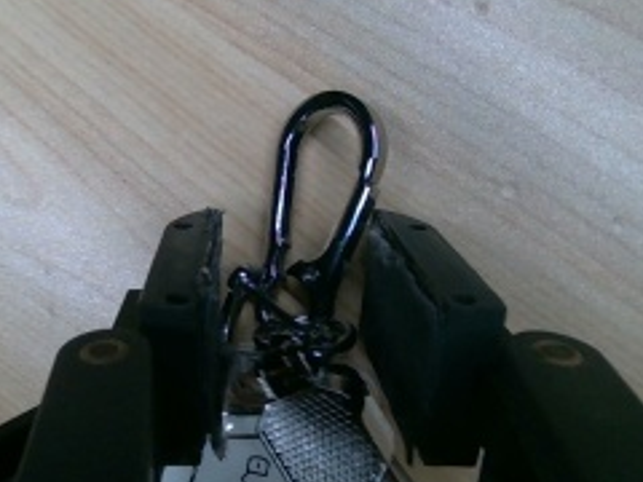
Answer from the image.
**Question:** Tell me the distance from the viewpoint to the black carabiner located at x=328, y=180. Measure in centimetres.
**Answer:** Roughly 11.1 centimetres.

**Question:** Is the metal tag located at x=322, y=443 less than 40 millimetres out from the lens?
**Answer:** no

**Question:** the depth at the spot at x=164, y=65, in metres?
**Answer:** The depth is 0.109 metres.

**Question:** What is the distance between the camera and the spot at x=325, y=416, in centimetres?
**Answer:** Approximately 8.7 centimetres.

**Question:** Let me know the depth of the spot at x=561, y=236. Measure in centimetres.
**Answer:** 11.3 centimetres or so.

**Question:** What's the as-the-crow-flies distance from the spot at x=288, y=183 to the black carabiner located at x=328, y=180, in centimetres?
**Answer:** The distance is about 0.8 centimetres.

